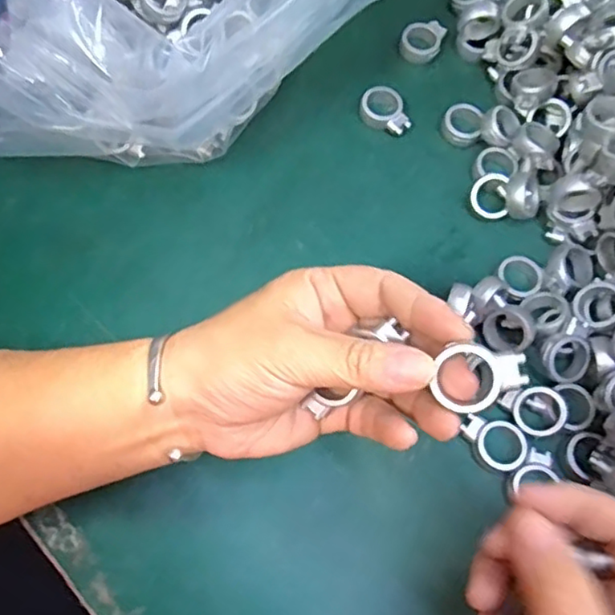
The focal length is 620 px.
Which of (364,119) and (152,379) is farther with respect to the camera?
(364,119)

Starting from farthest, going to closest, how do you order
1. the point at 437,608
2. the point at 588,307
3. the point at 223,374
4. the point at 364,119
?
the point at 364,119
the point at 588,307
the point at 437,608
the point at 223,374

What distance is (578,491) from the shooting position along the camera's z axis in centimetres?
22.6

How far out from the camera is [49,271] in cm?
35.5

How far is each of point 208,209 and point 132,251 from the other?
5.1cm

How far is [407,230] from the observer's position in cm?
37.8

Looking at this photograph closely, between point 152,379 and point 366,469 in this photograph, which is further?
point 366,469

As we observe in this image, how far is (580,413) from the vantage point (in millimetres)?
336

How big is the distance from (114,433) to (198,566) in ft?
0.287

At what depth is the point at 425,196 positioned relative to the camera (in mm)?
387

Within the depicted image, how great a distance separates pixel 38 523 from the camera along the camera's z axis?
11.55 inches

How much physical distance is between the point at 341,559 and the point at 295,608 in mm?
32

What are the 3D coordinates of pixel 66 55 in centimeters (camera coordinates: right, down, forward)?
(-11.5, -11.9, 29.6)

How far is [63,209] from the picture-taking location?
37.0 centimetres

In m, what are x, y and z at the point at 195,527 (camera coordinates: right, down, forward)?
(-0.055, 0.108, 0.299)

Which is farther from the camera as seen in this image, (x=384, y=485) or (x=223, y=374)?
(x=384, y=485)

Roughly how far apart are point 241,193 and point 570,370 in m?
0.211

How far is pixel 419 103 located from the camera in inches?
16.10

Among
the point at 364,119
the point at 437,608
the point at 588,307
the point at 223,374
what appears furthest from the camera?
the point at 364,119

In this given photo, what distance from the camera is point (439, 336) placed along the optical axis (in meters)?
0.240

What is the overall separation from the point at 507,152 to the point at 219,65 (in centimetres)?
18.0

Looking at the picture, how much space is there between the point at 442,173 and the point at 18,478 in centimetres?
29.3

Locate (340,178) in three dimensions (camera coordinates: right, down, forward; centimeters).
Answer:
(1.9, -7.9, 38.7)
